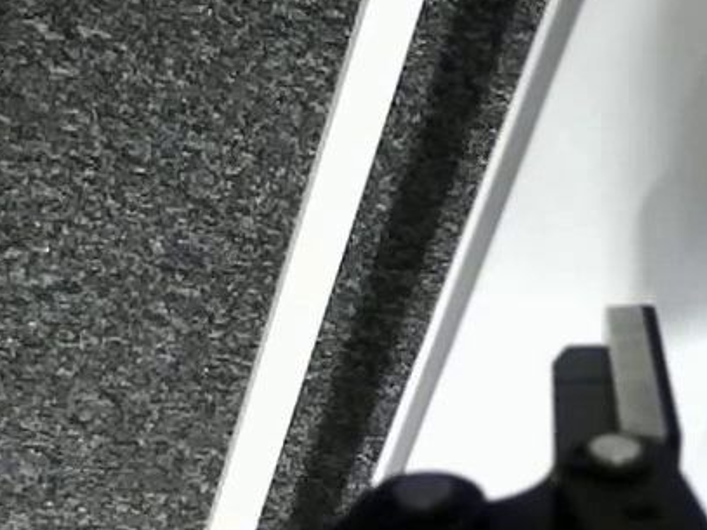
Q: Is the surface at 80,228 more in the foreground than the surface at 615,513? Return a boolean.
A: False
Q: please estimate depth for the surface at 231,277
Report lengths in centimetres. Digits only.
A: 89.6
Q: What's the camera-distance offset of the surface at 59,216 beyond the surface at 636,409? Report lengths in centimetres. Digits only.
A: 72.7
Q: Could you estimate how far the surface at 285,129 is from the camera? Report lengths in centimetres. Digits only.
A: 85.3
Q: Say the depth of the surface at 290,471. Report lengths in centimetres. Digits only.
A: 97.5
